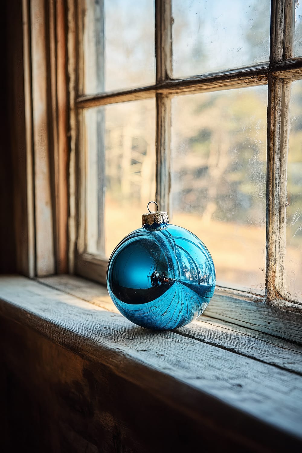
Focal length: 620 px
<question>What's the depth of the surface at x=4, y=109 in this frame (centimetres)?</question>
<answer>67.8 centimeters</answer>
<question>What's the depth of the blue christmas ornament @ x=161, y=274 in this frame (centimetres)?</question>
<answer>45.2 centimeters</answer>
<question>What's the depth of the gold ornament cap @ x=155, y=216 in this frame (centimetres)?</question>
<answer>47.5 centimeters</answer>
<question>What's the depth of the surface at x=191, y=79 in this frame (centimetres)?</question>
<answer>52.7 centimeters</answer>
